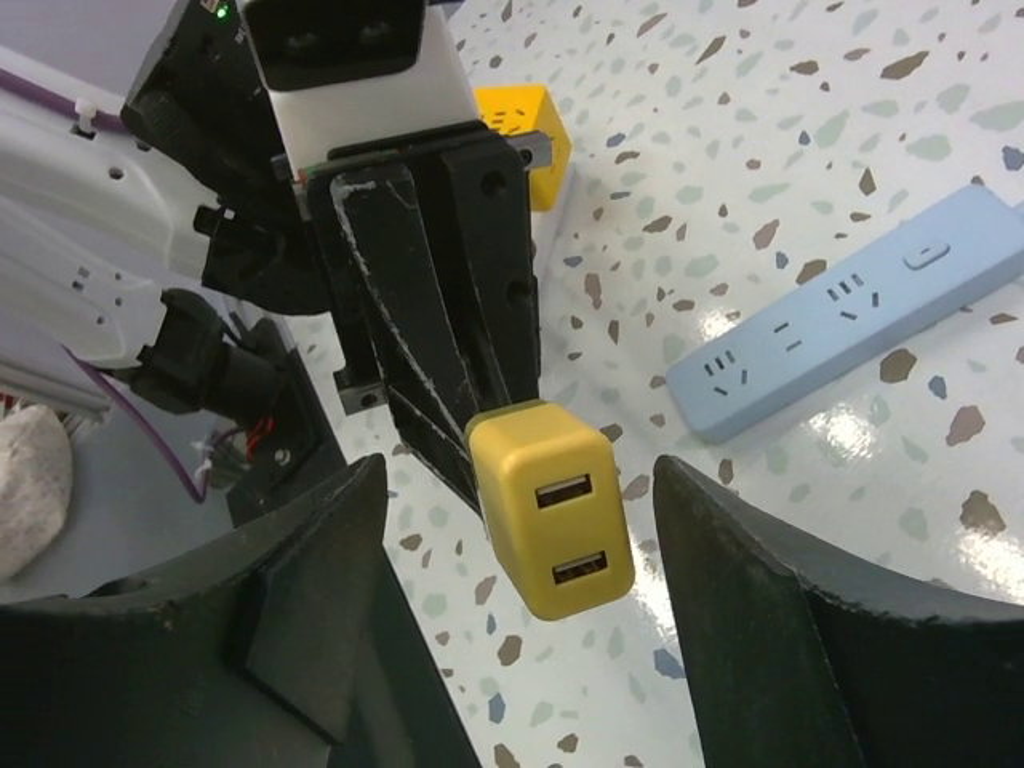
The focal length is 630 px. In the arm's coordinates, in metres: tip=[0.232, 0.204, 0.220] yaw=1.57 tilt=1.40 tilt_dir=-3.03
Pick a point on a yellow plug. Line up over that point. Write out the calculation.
Yellow plug: at (541, 463)
Going straight down, the gripper lands at: (518, 469)
Offset right in the image ~ 0.016 m
Offset up in the image ~ -0.007 m
Image right, in the arm's axes = (cos(yaw), sin(yaw)) = (cos(1.57), sin(1.57)) = (0.001, 1.000)
Image up, in the arm's axes = (-sin(yaw), cos(yaw)) = (-1.000, 0.001)
Move = offset right * image right + offset up * image up = 0.016 * (0.001, 1.000) + (-0.007) * (-1.000, 0.001) = (0.007, 0.016) m
New position = tip + move = (0.232, 0.204) + (0.007, 0.016) = (0.239, 0.220) m
Length of the move = sqrt(0.007**2 + 0.016**2) = 0.017 m
Lined up to begin with (within 0.02 m)? 0.017 < 0.02, so yes
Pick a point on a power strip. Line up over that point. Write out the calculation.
Power strip: at (948, 256)
Going straight down, the gripper lands at: (518, 469)
Offset right in the image ~ 0.118 m
Offset up in the image ~ 0.135 m
Image right, in the arm's axes = (cos(yaw), sin(yaw)) = (cos(1.57), sin(1.57)) = (0.001, 1.000)
Image up, in the arm's axes = (-sin(yaw), cos(yaw)) = (-1.000, 0.001)
Move = offset right * image right + offset up * image up = 0.118 * (0.001, 1.000) + 0.135 * (-1.000, 0.001) = (-0.135, 0.118) m
New position = tip + move = (0.232, 0.204) + (-0.135, 0.118) = (0.097, 0.322) m
Length of the move = sqrt((-0.135)**2 + 0.118**2) = 0.179 m
Lined up to begin with (within 0.02 m)? 0.179 >= 0.02, so no
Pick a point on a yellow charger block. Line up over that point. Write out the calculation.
Yellow charger block: at (514, 111)
Going straight down, the gripper lands at: (518, 469)
Offset right in the image ~ -0.076 m
Offset up in the image ~ 0.296 m
Image right, in the arm's axes = (cos(yaw), sin(yaw)) = (cos(1.57), sin(1.57)) = (0.001, 1.000)
Image up, in the arm's axes = (-sin(yaw), cos(yaw)) = (-1.000, 0.001)
Move = offset right * image right + offset up * image up = -0.076 * (0.001, 1.000) + 0.296 * (-1.000, 0.001) = (-0.296, -0.076) m
New position = tip + move = (0.232, 0.204) + (-0.296, -0.076) = (-0.064, 0.128) m
Length of the move = sqrt((-0.296)**2 + (-0.076)**2) = 0.306 m
Lined up to begin with (within 0.02 m)? 0.306 >= 0.02, so no
